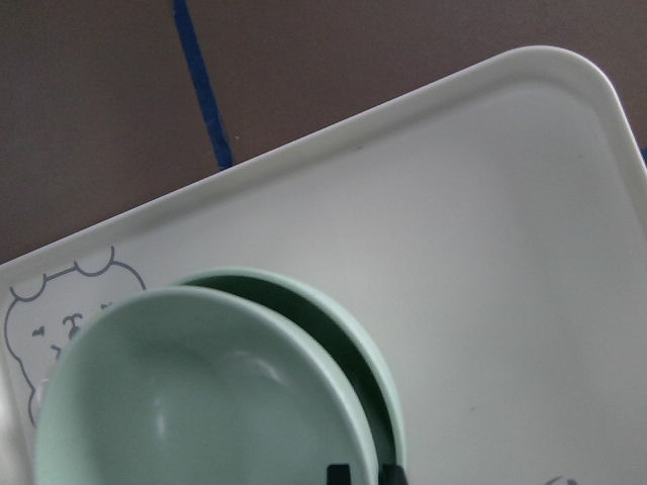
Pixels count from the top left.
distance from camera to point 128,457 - 20 cm
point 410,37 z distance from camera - 22 cm
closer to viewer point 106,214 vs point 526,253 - point 526,253
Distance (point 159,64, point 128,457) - 21 cm
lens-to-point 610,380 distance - 19 cm
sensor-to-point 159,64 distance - 27 cm
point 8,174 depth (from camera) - 30 cm
